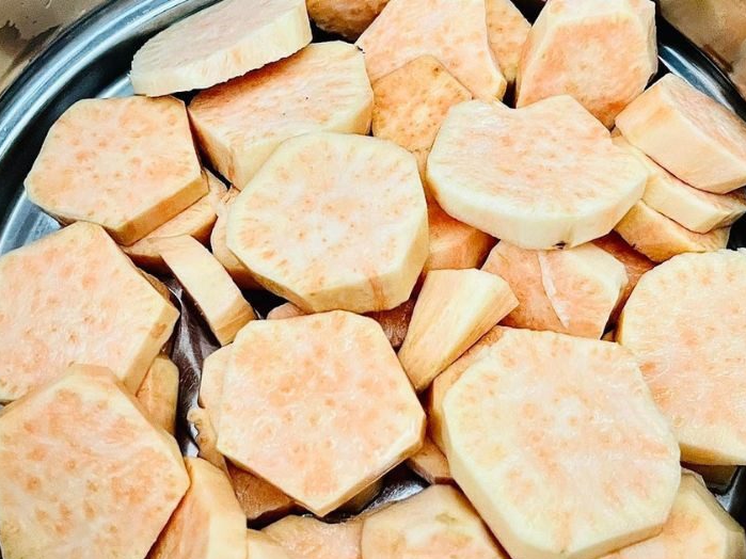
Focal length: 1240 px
teleop here, will the hexagonal sweet potato slice located at (560, 448) fit between the pads at 100mm open?
A: No
B: Yes
B
